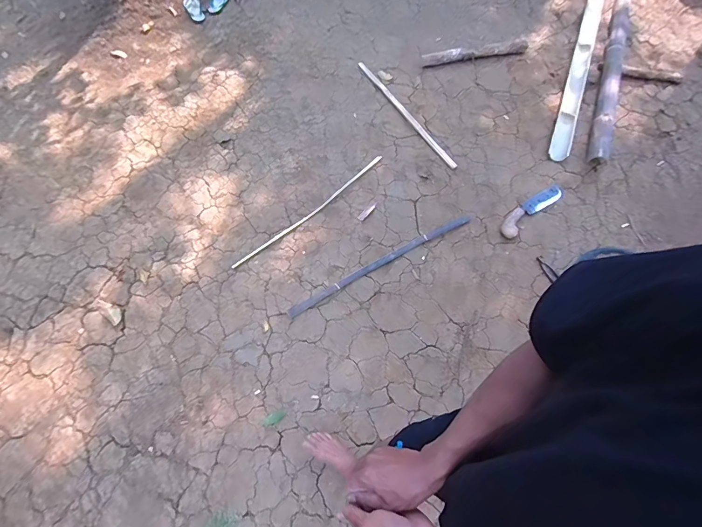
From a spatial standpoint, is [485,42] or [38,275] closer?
[38,275]

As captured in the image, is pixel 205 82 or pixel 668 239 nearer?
pixel 668 239

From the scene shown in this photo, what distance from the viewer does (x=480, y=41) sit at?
2204 millimetres

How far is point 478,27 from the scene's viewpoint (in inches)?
89.02

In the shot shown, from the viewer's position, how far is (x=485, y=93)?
200.9 centimetres

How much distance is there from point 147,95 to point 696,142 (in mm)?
2836

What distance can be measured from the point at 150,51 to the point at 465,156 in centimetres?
199.5

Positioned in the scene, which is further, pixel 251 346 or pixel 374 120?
pixel 374 120

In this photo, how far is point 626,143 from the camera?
176.7cm

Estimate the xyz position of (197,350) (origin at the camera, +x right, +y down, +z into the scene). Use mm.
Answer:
(-612, 346, 1493)

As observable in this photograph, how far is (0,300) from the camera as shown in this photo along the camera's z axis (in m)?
1.651

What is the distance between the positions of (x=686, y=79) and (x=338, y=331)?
2175mm

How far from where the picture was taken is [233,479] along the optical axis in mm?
1269

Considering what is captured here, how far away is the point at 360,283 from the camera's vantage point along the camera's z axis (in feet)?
5.170

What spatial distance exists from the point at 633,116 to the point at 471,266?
1.171 metres

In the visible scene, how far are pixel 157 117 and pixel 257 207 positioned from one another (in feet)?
2.880

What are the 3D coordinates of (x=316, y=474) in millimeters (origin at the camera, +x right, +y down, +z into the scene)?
(-117, 718, 1273)

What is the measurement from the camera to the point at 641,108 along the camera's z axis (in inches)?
72.81

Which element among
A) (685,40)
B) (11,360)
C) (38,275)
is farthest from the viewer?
(685,40)

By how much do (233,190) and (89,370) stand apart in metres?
0.966

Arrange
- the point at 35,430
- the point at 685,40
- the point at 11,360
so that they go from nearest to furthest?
the point at 35,430
the point at 11,360
the point at 685,40

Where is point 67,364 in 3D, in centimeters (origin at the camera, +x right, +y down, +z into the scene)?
(-113.6, 40.3, 149.8)

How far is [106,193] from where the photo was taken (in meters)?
1.870
